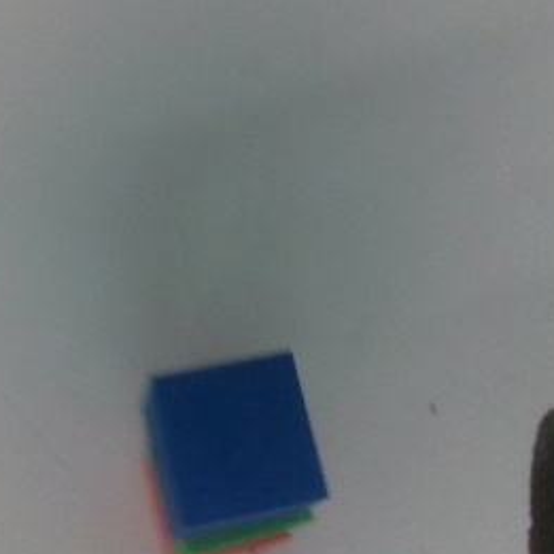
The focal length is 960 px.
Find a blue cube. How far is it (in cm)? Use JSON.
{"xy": [234, 446], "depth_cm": 30.6}
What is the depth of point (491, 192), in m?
0.518
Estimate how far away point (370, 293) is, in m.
0.487
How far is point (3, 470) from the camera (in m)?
0.432
